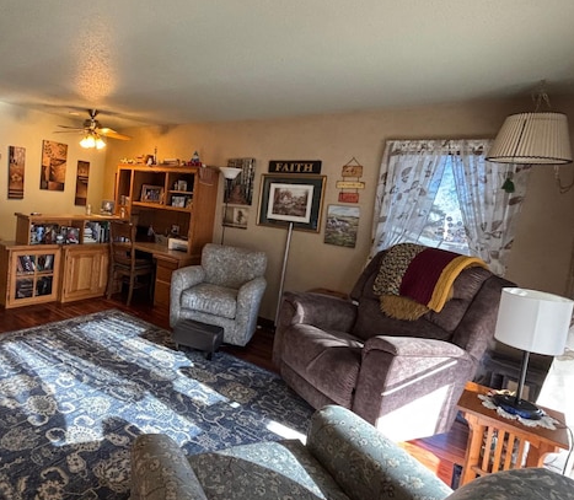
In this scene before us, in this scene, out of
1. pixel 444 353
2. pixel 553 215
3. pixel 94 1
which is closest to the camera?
pixel 94 1

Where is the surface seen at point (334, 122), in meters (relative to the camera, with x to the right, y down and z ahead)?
(0.46, -1.29, 3.63)

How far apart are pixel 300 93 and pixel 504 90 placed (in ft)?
4.81

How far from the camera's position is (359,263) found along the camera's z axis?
359cm

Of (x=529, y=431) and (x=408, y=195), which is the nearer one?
(x=529, y=431)

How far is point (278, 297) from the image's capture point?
407 centimetres

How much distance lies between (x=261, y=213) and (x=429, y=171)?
1.80 metres

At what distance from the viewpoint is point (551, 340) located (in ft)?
5.42

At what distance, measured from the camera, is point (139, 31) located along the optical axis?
1927 mm

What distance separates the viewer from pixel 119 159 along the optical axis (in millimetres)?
5450

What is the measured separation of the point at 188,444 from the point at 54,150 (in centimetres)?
463

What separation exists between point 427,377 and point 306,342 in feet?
2.50

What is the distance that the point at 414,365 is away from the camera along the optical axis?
2.21m

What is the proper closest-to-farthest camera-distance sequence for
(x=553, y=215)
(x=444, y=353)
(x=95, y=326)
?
(x=444, y=353)
(x=553, y=215)
(x=95, y=326)

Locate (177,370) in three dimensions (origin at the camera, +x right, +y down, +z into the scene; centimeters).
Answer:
(-88, 95, 288)

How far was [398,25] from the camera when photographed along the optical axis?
1766mm

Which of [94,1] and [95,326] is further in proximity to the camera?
[95,326]

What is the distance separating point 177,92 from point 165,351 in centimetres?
233

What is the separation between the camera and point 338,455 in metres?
1.41

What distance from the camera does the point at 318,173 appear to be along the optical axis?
12.2 feet

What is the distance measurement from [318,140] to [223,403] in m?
2.60

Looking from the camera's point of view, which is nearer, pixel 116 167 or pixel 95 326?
pixel 95 326

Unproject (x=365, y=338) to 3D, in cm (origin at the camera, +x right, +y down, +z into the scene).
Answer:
(59, 68, 293)
